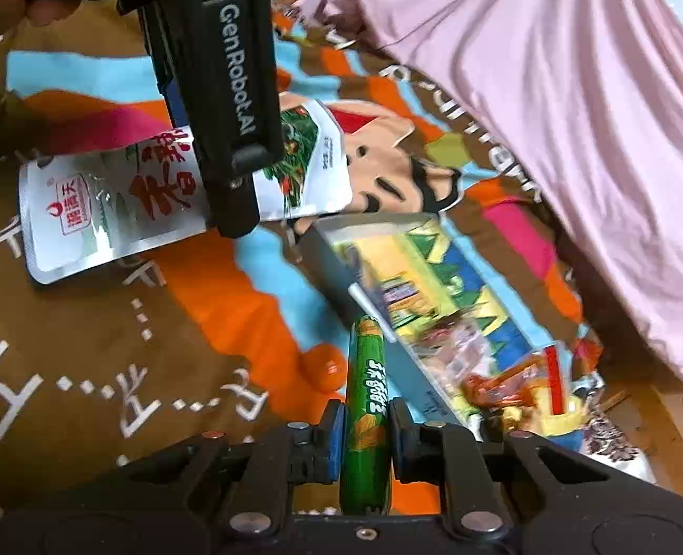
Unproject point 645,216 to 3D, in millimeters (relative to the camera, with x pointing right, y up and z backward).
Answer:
(558, 128, -563)

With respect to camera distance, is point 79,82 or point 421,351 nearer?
point 79,82

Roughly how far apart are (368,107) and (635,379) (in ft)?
2.42

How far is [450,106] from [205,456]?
728mm

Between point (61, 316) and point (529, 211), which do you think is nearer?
point (61, 316)

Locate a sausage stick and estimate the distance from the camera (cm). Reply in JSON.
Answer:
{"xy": [369, 415], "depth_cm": 12.5}

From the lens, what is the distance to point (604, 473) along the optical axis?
5.9cm

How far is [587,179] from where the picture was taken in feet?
2.06

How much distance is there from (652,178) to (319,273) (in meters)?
0.68

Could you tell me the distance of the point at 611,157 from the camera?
1.996ft

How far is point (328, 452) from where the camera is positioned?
94 millimetres

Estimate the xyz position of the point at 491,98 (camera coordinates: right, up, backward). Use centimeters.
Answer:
(29.2, 36.4, -68.8)

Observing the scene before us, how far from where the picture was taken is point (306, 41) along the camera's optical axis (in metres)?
0.59

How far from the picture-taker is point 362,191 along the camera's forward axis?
45.4cm

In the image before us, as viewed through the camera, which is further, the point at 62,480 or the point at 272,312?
the point at 272,312

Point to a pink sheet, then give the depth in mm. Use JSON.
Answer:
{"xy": [598, 134], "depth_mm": 626}

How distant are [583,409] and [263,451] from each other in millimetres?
541

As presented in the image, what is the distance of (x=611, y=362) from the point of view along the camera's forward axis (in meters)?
0.74

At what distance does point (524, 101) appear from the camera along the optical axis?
2.269 feet
